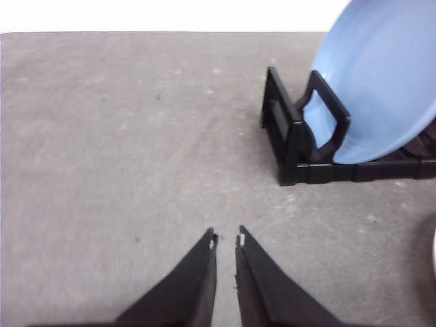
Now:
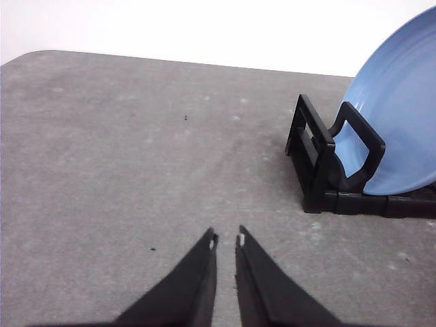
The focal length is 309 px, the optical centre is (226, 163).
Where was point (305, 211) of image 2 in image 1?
[280, 185]
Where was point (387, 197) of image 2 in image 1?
[356, 165]
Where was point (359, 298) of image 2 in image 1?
[330, 263]
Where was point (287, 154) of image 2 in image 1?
[262, 126]
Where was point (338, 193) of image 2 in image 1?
[309, 165]
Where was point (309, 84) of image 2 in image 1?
[282, 45]
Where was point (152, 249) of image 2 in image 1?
[137, 240]
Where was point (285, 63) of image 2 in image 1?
[257, 24]
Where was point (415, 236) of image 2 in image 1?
[383, 197]
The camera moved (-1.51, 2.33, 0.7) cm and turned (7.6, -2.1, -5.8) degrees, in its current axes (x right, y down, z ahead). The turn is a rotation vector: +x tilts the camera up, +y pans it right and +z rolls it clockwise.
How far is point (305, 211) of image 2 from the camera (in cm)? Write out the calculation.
In image 1: (280, 185)
Lens distortion: small
Corrected for the turn = (280, 185) rotated by (-7.6, 2.1, 5.8) degrees = (288, 233)
Shift in y = 233 - 211 = 22 px
Pixels from centre = 233 - 163 = 70 px
Depth = (focal length · move down - pixels from centre · move ahead) / shift = (309 · 2.33 - 70 · 0.7) / 22 = (719.97 - 49) / 22 = 670.97 / 22 = 30.5 cm
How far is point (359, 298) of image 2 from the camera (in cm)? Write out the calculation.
In image 1: (330, 263)
Lens distortion: small
Corrected for the turn = (330, 263) rotated by (-7.6, 2.1, 5.8) degrees = (336, 324)
Shift in y = 324 - 298 = 26 px
Pixels from centre = 324 - 163 = 161 px
Depth = (focal length · move down - pixels from centre · move ahead) / shift = (309 · 2.33 - 161 · 0.7) / 26 = (719.97 - 112.7) / 26 = 607.27 / 26 = 23.4 cm
